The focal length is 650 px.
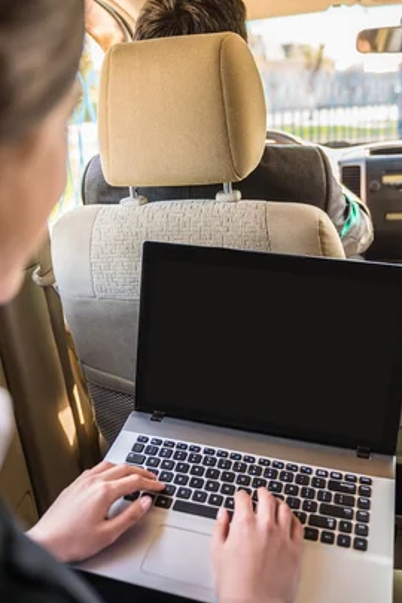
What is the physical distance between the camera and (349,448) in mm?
1120

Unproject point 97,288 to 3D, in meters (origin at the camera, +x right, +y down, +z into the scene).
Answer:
(-0.23, -0.03, 1.45)

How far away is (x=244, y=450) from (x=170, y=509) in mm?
174

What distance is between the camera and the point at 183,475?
110 cm

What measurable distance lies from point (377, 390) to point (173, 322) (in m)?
0.38

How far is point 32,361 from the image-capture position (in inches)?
69.6

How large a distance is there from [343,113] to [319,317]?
99.0 inches

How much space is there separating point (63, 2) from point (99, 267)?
955 mm

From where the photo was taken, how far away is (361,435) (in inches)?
43.7

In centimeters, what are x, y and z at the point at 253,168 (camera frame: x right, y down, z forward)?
(11, -27, 133)

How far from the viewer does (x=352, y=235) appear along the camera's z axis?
1.63 metres

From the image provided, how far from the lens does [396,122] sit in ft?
10.8

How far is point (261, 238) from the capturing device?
4.16 ft

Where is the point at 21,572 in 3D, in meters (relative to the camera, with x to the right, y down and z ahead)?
(-0.12, 0.18, 0.45)

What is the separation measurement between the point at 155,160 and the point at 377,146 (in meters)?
2.13

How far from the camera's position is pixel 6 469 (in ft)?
5.53

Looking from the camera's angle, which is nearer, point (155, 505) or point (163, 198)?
point (155, 505)

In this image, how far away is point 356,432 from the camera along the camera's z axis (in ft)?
3.64

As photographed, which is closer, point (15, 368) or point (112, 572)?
point (112, 572)

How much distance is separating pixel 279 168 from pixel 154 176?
28 cm

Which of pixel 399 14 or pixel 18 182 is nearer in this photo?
pixel 18 182

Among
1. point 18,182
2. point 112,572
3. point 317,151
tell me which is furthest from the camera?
point 317,151

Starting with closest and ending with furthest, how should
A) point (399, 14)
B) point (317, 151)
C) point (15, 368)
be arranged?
point (317, 151) → point (15, 368) → point (399, 14)
